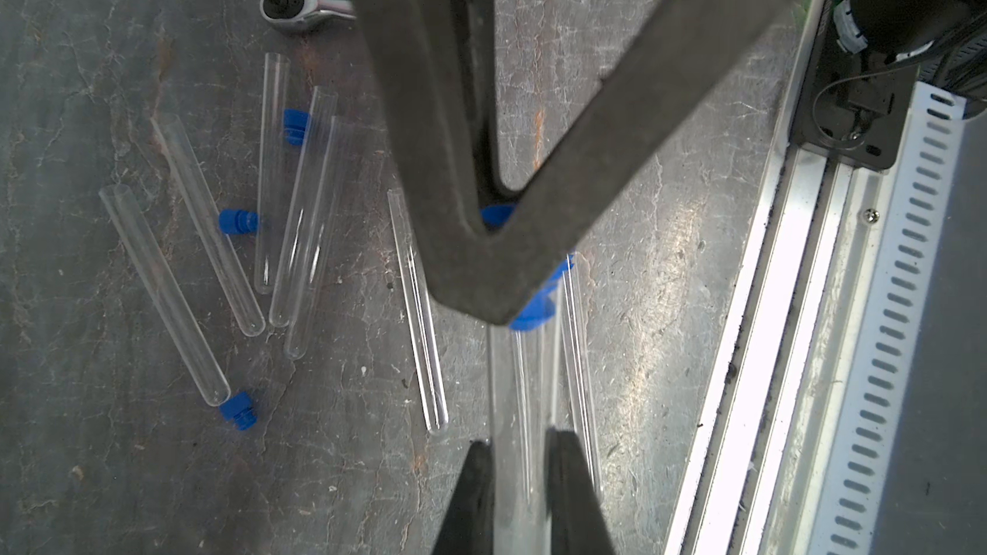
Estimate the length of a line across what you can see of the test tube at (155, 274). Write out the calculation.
True size ≈ 15.5 cm
Endpoints: (111, 186), (221, 404)
Size in pixels = √((221 − 111)² + (404 − 186)²) = 244 px
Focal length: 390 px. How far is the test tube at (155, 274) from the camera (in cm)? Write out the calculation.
Depth = focal length × true size / size in pixels = 390 × 15.5 / 244 = 24.8 cm
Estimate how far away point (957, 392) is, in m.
0.262
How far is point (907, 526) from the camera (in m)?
0.253
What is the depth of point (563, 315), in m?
0.260
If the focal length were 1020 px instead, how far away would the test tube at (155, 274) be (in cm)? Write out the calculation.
Depth = focal length × true size / size in pixels = 1020 × 15.5 / 244 = 64.8 cm
